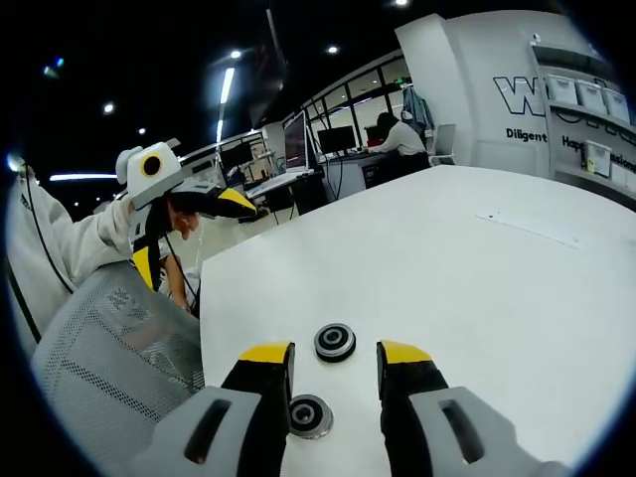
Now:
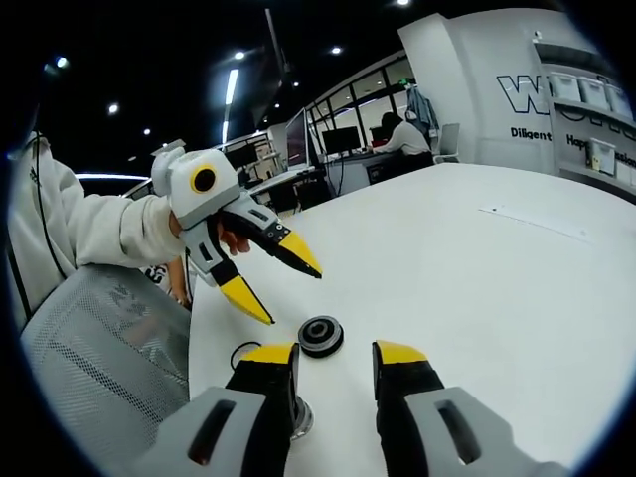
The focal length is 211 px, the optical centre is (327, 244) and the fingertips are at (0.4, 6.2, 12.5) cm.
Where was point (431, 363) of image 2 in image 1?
[435, 363]
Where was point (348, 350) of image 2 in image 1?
[361, 356]
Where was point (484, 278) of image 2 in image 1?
[481, 285]
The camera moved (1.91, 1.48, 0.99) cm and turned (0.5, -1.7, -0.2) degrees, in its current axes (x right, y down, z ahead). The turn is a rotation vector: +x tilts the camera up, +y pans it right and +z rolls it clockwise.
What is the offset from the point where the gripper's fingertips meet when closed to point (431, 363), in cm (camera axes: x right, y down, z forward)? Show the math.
In image 1: (435, 363)
Lens distortion: too large to triangulate
Depth by eye ≈ 13.9 cm
Right of the camera ≈ 8.6 cm
Down from the camera ≈ 9.8 cm
From the fingertips = (right, down, depth) − fingertips = (8.6, 9.8, 13.9) − (0.4, 6.2, 12.5) = (8.2, 3.6, 1.4) cm
Would the fingertips close on that exact spot? no
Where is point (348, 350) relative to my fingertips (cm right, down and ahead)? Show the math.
In image 1: (361, 356)
Lens distortion: too large to triangulate
Depth by eye ≈ 17.9 cm
Right of the camera ≈ 1.9 cm
Down from the camera ≈ 9.9 cm
From the fingertips = (right, down, depth) − fingertips = (1.9, 9.9, 17.9) − (0.4, 6.2, 12.5) = (1.5, 3.7, 5.4) cm
Would the fingertips close on that exact spot? no
